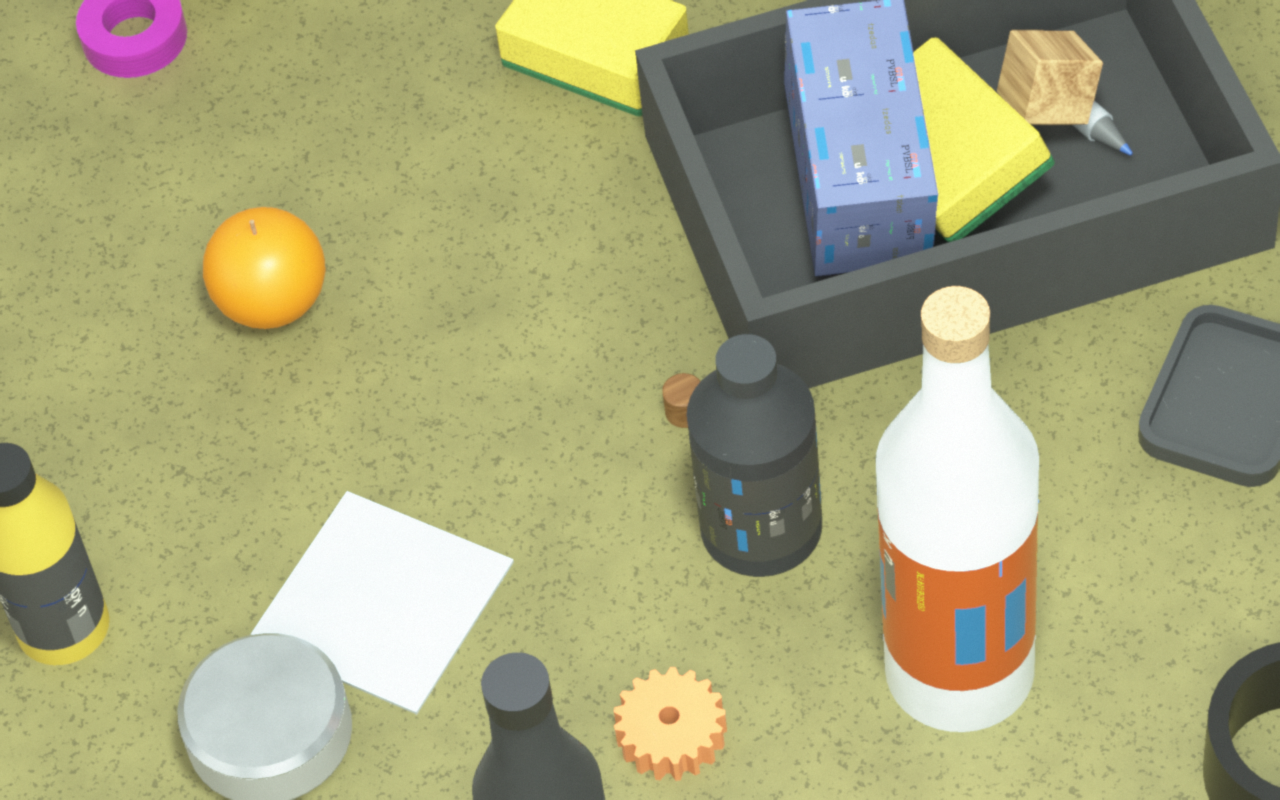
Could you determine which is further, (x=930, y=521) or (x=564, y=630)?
(x=564, y=630)

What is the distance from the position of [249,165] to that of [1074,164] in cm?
47.0

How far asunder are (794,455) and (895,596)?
0.10 metres

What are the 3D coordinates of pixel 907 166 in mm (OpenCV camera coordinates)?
(141, -123, 1890)

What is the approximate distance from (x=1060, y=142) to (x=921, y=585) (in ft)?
1.32

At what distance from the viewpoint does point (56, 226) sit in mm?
2042

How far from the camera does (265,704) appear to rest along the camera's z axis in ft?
5.92

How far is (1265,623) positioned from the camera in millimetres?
1827

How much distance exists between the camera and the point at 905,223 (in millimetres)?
1906

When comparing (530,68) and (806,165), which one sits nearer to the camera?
(806,165)

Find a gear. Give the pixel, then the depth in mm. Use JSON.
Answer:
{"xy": [675, 739], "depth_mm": 1795}

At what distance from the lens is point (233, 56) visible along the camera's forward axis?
2.11 m

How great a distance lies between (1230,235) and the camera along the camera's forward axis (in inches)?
76.48

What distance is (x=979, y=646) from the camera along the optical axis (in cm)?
173.9

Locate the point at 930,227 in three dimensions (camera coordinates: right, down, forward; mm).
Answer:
(155, -92, 1913)

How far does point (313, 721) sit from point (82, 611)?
0.466 feet

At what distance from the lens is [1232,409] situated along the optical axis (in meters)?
1.90

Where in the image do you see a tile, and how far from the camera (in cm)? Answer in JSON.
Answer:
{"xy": [386, 599], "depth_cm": 187.4}

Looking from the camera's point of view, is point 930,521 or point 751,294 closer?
point 930,521
